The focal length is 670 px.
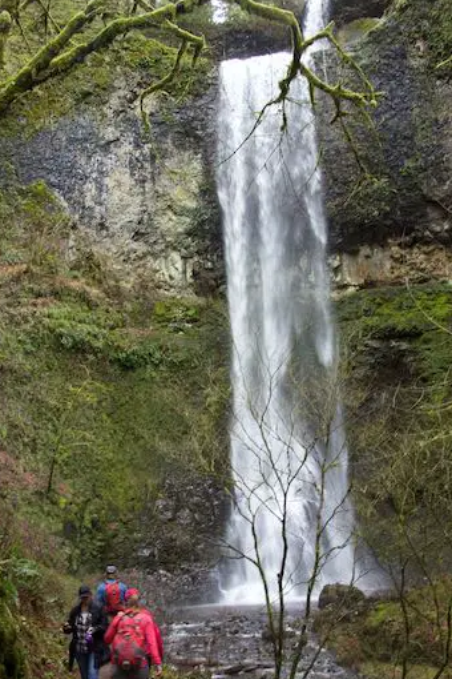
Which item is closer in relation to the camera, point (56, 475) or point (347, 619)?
point (347, 619)

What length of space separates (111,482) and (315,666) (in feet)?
23.4

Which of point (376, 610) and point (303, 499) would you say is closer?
point (376, 610)

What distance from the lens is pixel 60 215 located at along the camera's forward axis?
20.2 m

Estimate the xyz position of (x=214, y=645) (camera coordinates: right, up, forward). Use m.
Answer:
(-0.18, -4.76, 10.53)

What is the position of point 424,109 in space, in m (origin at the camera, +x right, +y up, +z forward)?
(5.81, 6.71, 19.56)

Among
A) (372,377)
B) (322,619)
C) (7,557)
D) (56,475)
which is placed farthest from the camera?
(372,377)

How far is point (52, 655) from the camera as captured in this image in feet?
21.8

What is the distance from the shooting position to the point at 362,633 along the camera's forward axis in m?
10.4

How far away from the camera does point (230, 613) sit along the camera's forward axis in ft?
42.2

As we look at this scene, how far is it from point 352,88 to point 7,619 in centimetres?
1891

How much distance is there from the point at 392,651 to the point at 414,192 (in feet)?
44.3

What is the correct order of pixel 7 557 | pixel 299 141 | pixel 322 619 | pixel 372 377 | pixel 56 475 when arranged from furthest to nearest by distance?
pixel 299 141
pixel 372 377
pixel 56 475
pixel 322 619
pixel 7 557

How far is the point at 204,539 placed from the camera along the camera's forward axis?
51.0 ft

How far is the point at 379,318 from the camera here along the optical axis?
18411 millimetres

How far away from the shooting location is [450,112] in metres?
19.2

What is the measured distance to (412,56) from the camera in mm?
19815

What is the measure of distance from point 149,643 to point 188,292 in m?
16.6

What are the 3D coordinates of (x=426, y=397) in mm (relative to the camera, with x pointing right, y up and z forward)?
(5041, -1454, 16968)

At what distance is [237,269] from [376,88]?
679cm

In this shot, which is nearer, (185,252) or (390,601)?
(390,601)

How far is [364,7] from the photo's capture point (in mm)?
23770

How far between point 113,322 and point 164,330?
5.20 feet
